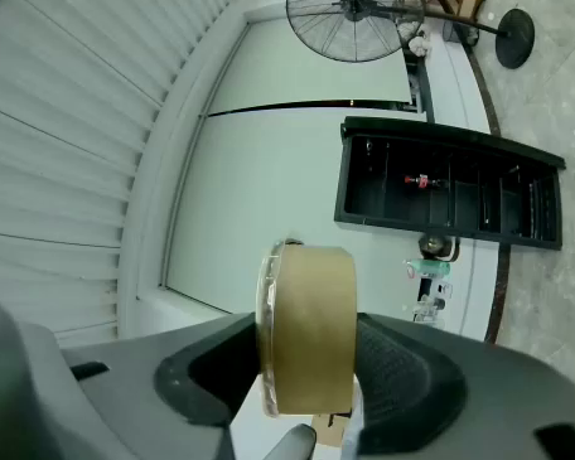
Query: what depth is the point at (284, 96) at
Round it. Tell me briefly.
Result: About 1.5 metres.
Query: Which is nearest the camera out of the point at (266, 110) and the point at (383, 332)? Tell me briefly.
Result: The nearer one is the point at (383, 332).
Query: Depth to the point at (438, 271), please. Round it. Tell me briefly.
Result: The camera is 0.9 metres from the point at (438, 271).
